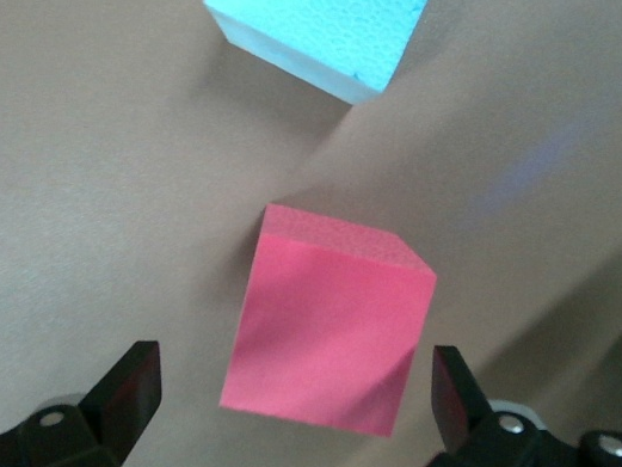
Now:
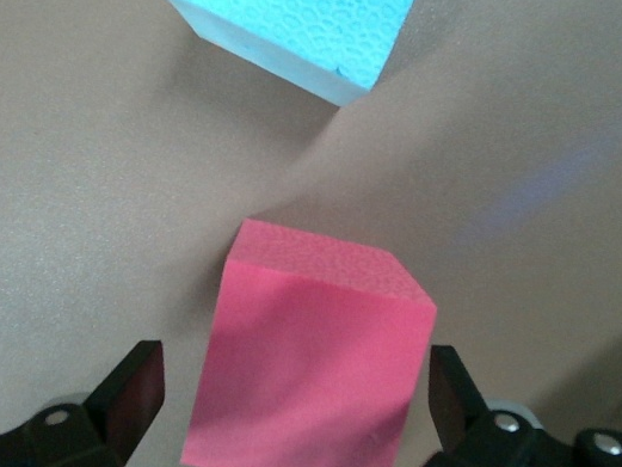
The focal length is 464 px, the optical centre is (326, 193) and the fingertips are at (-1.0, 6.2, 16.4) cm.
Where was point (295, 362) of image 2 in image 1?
[316, 320]
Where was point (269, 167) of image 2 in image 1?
[289, 158]
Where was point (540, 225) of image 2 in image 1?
[528, 210]
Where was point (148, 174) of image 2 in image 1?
[183, 164]
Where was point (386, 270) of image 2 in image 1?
[393, 247]
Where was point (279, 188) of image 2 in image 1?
[299, 176]
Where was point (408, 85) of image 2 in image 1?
[413, 86]
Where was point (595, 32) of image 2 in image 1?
[580, 40]
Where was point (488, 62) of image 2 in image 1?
[484, 66]
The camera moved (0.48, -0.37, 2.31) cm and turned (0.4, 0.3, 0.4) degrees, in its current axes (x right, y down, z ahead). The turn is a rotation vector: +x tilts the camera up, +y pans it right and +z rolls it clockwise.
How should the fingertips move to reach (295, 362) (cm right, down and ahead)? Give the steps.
Match in image 1: (316, 320)
Lens distortion: small
With the camera's turn undone = (316, 320) rotated by (-0.4, -0.3, -0.4) degrees = (314, 324)
Parallax in y = 324 - 362 = -38 px
Pixels from centre = 324 - 193 = 131 px
Depth = (focal length · move down - pixels from centre · move ahead) / parallax = (464 · (-0.37) - 131 · 2.31) / (-38) = (-171.68 - 302.61) / (-38) = -474.29 / (-38) = 12.5 cm
Right of the camera = (x - centre x) · depth / focal length = (295 - 326) · 12.5 / 464 = -0.8 cm
Down from the camera = (y - centre y) · depth / focal length = (362 - 193) · 12.5 / 464 = 4.6 cm
From the fingertips = (right, down, depth) - fingertips = (-0.8, 4.6, 12.5) - (-1.0, 6.2, 16.4) = (0.2, -1.6, -3.9) cm
If I closed now, would that point be between the fingertips? no
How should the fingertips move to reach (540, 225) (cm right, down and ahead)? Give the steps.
Match in image 1: (528, 210)
Lens distortion: small, but the parallax is too slight for a reliable depth
Depth by eye ≈ 18.7 cm
Right of the camera = (x - centre x) · depth / focal length = (540 - 326) · 18.7 / 464 = 8.6 cm
Down from the camera = (y - centre y) · depth / focal length = (225 - 193) · 18.7 / 464 = 1.3 cm
From the fingertips = (right, down, depth) - fingertips = (8.6, 1.3, 18.7) - (-1.0, 6.2, 16.4) = (9.6, -4.9, 2.3) cm
If I closed now, would that point be between the fingertips? no
